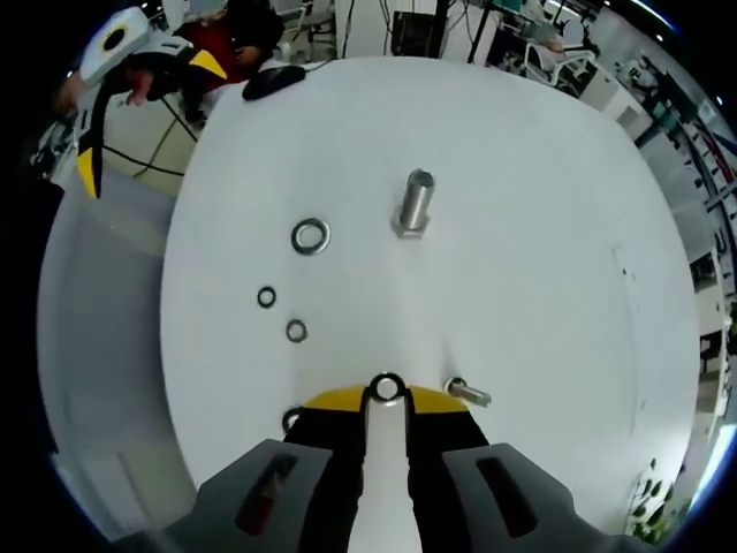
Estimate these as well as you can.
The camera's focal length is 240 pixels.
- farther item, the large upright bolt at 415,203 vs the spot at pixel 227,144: spot at pixel 227,144
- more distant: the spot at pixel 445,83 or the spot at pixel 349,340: spot at pixel 445,83
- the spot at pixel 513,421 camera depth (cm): 17
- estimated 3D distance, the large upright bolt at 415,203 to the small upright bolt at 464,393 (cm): 14
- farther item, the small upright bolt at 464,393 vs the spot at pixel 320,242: spot at pixel 320,242
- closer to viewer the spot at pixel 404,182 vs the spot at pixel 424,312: spot at pixel 424,312
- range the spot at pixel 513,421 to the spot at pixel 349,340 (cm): 16
